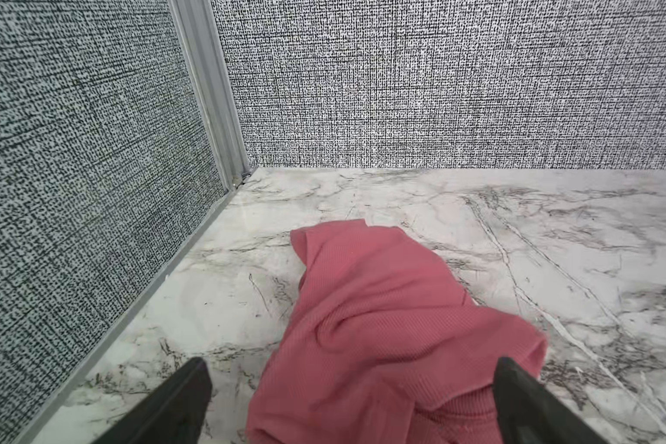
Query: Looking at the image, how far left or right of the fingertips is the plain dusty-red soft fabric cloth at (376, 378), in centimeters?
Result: 1.7 centimeters right
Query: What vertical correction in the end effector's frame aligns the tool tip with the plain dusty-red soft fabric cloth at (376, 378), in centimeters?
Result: 5.5 centimeters down
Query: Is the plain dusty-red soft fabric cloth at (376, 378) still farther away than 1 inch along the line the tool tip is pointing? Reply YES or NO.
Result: YES
